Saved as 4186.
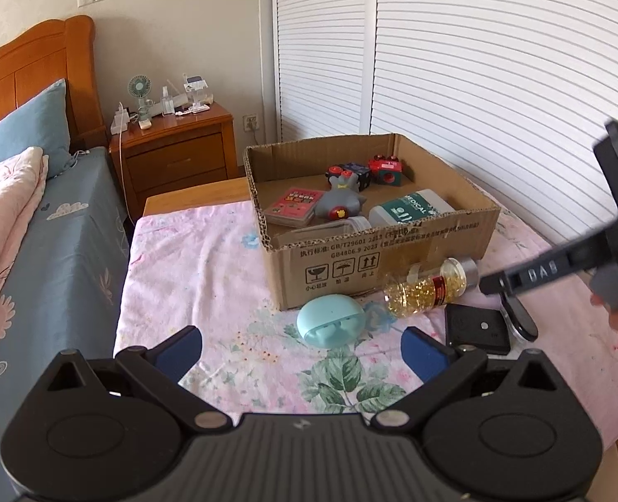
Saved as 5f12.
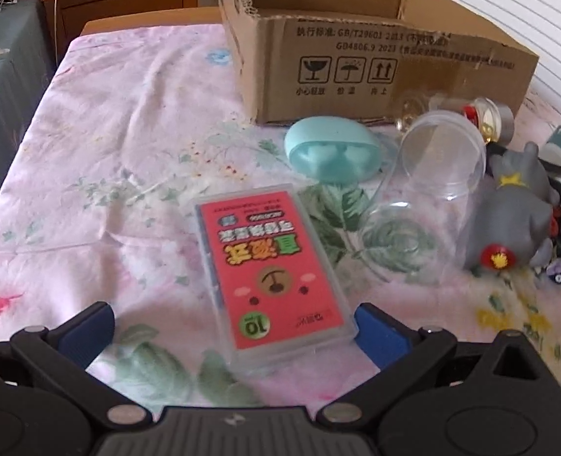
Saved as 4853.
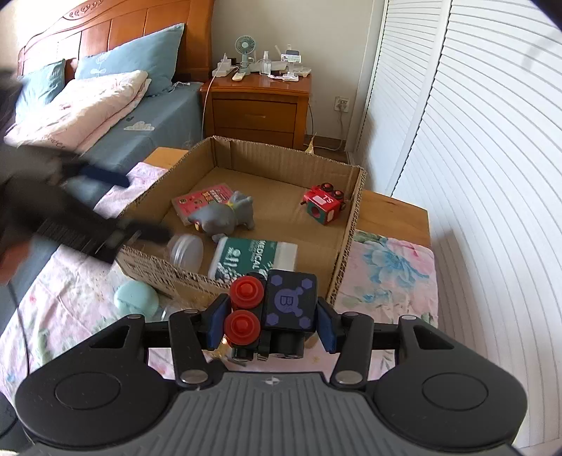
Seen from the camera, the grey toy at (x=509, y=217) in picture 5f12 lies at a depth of 130 millimeters.
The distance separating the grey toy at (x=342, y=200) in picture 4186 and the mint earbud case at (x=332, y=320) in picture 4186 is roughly 118 millimeters.
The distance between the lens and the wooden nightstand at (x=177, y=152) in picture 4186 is 943 millimeters.
